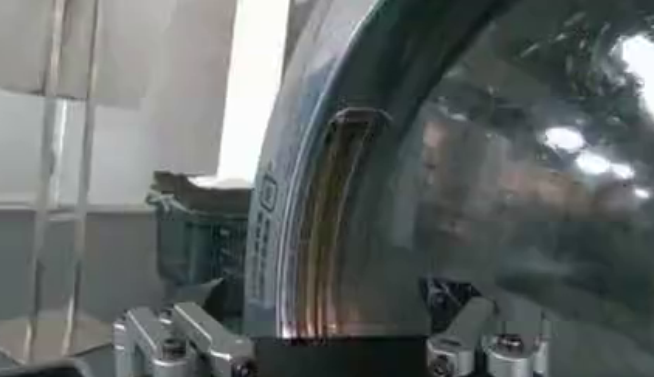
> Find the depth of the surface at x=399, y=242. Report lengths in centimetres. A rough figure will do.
37 centimetres, roughly.
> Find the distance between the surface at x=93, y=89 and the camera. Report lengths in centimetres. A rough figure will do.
Approximately 134 centimetres.
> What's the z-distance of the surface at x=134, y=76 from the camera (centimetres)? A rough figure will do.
Depth: 148 centimetres.
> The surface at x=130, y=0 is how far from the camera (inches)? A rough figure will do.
About 54 inches.
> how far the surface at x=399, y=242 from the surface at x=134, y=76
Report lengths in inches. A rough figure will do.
Best guess: 52 inches.
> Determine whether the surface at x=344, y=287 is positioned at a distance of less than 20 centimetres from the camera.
No
